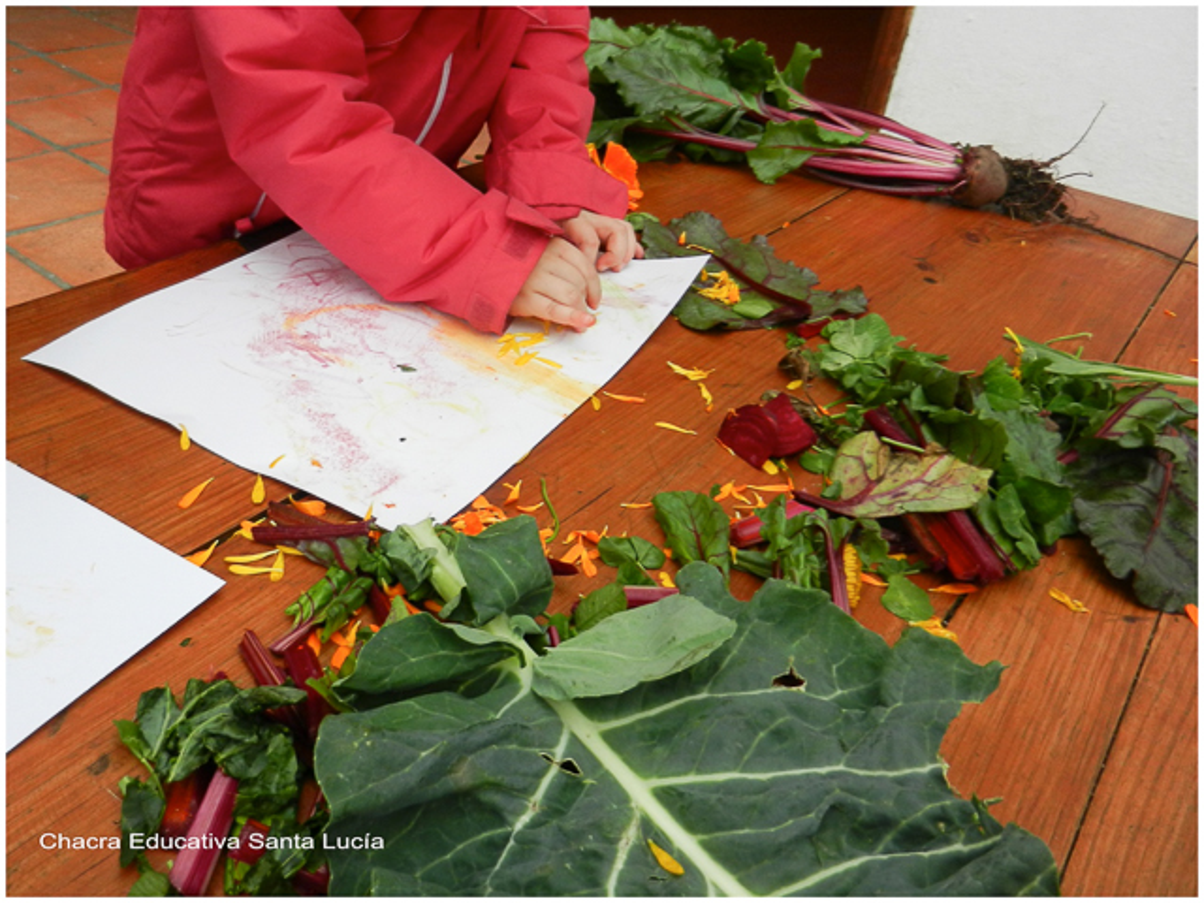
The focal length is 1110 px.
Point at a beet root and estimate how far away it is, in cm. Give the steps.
Position in the image: (1013, 187)
Endpoints: (964, 170), (1065, 205)
Size in the image = √((1065 - 964)² + (205 - 170)²) = 107 px
Real size ≈ 7.6 cm
Distance from the camera = focal length · real size / size in the image = 1110 · 7.6 / 107 = 78.8 cm
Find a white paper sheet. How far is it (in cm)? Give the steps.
Position in the image: (354, 375)
Endpoints: (27, 358), (602, 380)
Size in the image = √((602 - 27)² + (380 - 358)²) = 575 px
Real size ≈ 27.8 cm
Distance from the camera = focal length · real size / size in the image = 1110 · 27.8 / 575 = 53.7 cm
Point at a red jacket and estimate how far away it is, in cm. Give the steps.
Position in the image: (362, 142)
Endpoints: (117, 126), (625, 190)
Size in the image = √((625 - 117)² + (190 - 126)²) = 512 px
Real size ≈ 27.9 cm
Distance from the camera = focal length · real size / size in the image = 1110 · 27.9 / 512 = 60.5 cm
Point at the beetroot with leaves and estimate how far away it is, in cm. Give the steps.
Position in the image: (785, 121)
Endpoints: (586, 61), (1063, 204)
Size in the image = √((1063 - 586)² + (204 - 61)²) = 498 px
Real size ≈ 36.3 cm
Distance from the camera = focal length · real size / size in the image = 1110 · 36.3 / 498 = 80.9 cm
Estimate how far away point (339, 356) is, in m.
0.550
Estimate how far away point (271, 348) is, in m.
0.548
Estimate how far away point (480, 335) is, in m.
0.581
